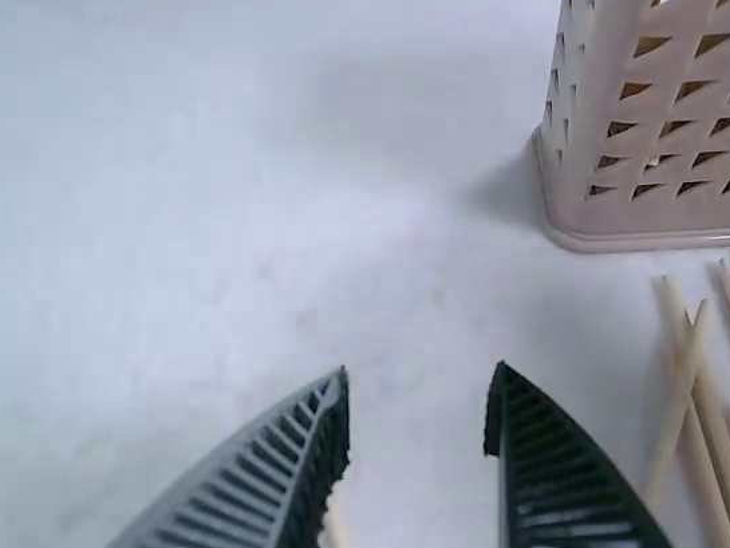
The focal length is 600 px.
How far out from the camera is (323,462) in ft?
0.35

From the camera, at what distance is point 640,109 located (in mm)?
192

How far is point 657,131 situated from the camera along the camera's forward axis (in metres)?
0.20

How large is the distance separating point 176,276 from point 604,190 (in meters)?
0.18

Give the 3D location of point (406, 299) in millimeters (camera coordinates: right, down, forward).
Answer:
(17, 11, 250)

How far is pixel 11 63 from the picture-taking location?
38.0 cm

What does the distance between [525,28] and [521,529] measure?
29.9 cm

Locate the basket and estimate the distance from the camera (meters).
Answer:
[677, 93], 0.184 meters

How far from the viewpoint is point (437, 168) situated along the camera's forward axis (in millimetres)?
284

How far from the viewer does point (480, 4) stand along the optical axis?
34.0cm

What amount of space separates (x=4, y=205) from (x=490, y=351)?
256mm

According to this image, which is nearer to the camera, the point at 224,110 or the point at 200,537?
the point at 200,537

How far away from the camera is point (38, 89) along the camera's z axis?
362 mm

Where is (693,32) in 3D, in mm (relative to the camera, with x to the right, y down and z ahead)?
(91, -67, 166)

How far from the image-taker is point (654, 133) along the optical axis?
0.20 m

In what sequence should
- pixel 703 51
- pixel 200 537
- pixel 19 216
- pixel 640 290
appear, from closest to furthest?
pixel 200 537 → pixel 703 51 → pixel 640 290 → pixel 19 216

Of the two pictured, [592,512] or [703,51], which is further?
[703,51]

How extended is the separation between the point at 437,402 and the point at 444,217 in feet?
0.28
